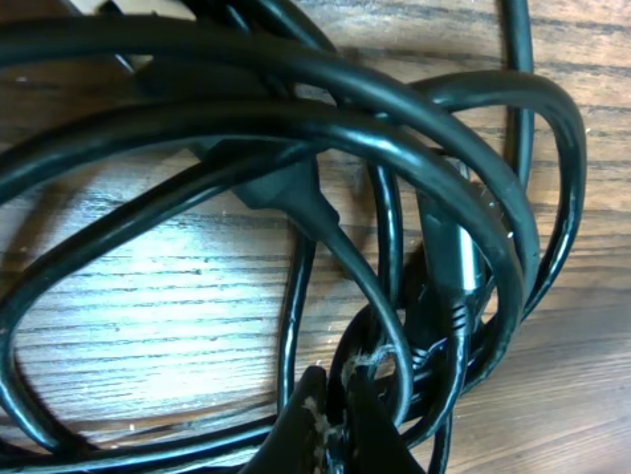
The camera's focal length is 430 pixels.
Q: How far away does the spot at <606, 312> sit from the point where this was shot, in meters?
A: The camera is 0.157 meters from the spot at <606, 312>.
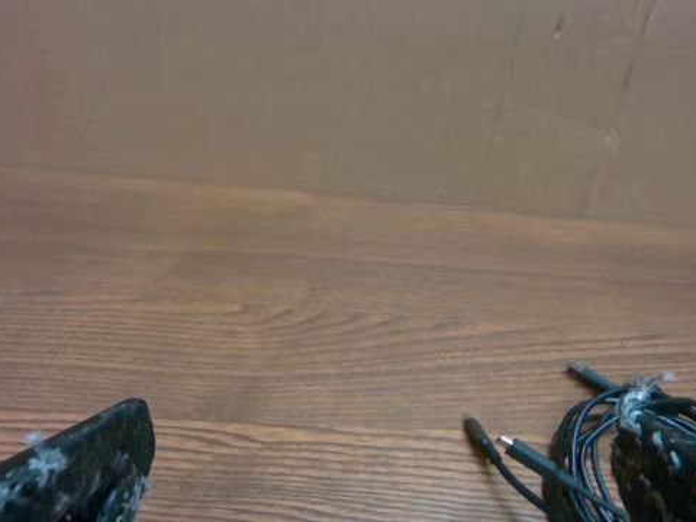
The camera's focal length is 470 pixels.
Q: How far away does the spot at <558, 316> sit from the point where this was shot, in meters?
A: The camera is 0.412 meters from the spot at <558, 316>.
